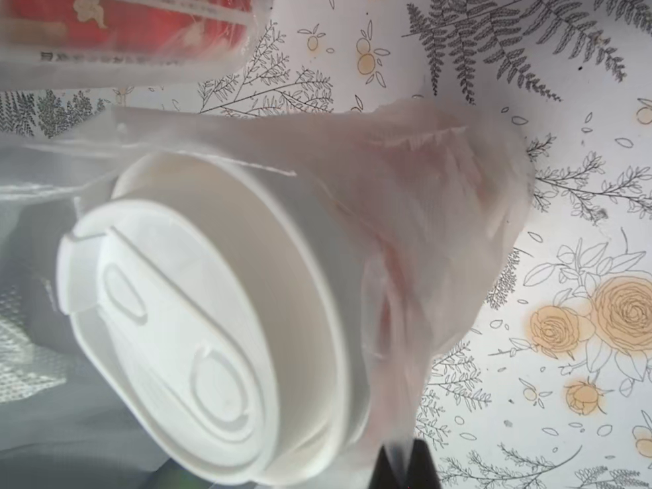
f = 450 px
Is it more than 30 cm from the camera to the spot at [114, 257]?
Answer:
No
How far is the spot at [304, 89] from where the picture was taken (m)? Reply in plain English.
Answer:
Measured from the camera, the spot at [304, 89] is 0.300 m away.
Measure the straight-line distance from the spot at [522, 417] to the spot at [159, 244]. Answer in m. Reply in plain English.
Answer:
The distance of the spot at [522, 417] from the spot at [159, 244] is about 0.246 m.
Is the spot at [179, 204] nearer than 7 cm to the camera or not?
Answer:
No
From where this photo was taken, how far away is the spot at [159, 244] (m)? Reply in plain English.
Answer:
The depth of the spot at [159, 244] is 0.107 m.
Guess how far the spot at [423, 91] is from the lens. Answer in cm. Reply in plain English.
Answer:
Looking through the camera, the spot at [423, 91] is about 24.8 cm away.
